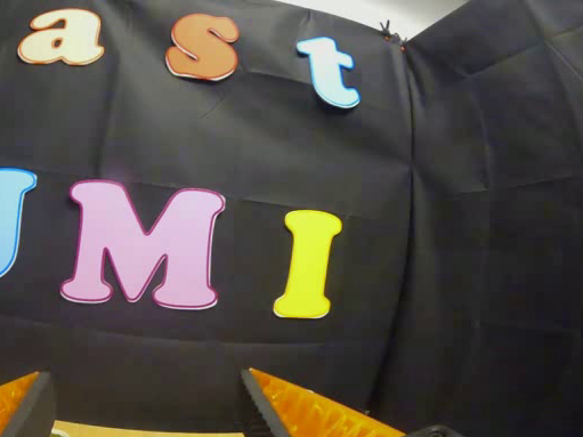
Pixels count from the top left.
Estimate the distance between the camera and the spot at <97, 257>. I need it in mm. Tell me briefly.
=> Close to 712mm.
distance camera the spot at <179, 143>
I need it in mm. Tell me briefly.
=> Close to 834mm.
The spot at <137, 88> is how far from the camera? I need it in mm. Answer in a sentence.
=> It's about 810mm away.
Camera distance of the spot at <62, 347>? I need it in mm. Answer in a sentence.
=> It's 647mm away.
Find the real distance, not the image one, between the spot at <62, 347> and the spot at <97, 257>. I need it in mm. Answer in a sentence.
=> I get 249mm.
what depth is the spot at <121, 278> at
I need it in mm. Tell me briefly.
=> Around 729mm.
